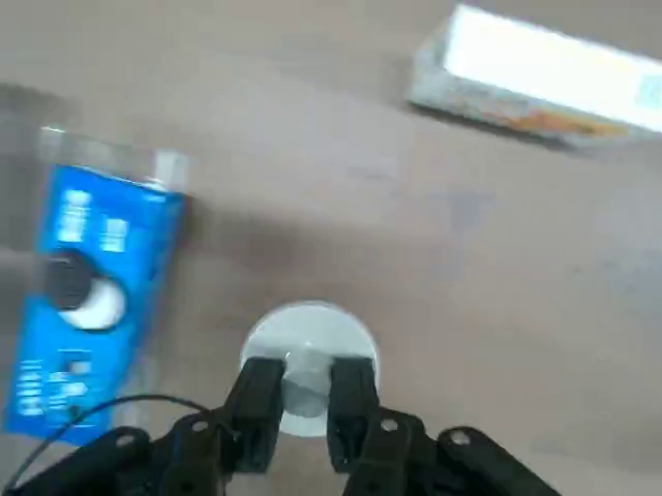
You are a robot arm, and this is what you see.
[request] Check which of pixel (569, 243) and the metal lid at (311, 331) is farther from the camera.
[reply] pixel (569, 243)
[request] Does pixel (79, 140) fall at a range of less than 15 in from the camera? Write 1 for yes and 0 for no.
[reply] 1
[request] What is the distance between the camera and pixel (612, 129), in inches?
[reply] 10.8 in
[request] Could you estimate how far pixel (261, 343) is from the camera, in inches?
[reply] 6.2 in
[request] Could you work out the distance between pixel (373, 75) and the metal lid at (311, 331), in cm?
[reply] 24.0 cm
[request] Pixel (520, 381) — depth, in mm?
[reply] 378 mm
